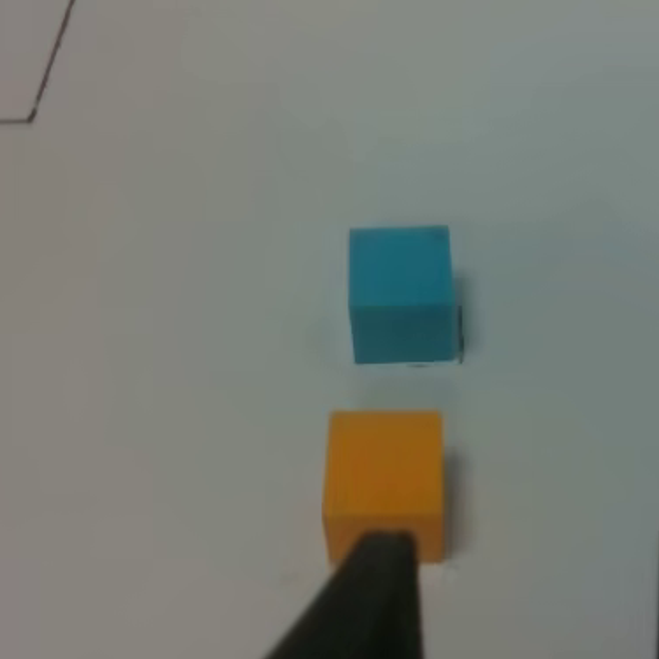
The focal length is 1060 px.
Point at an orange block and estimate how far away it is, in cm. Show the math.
Location: (387, 484)
Endpoints: (323, 488), (444, 486)
Size in the image = √((444 - 323)² + (488 - 486)²) = 121 px
Actual size ≈ 4.0 cm
Depth = focal length · actual size / size in the image = 1060 · 4.0 / 121 = 35.0 cm
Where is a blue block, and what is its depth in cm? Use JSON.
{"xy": [401, 292], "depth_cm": 40.3}
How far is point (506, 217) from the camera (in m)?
0.487
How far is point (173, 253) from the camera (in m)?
0.463
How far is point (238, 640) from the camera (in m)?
0.356
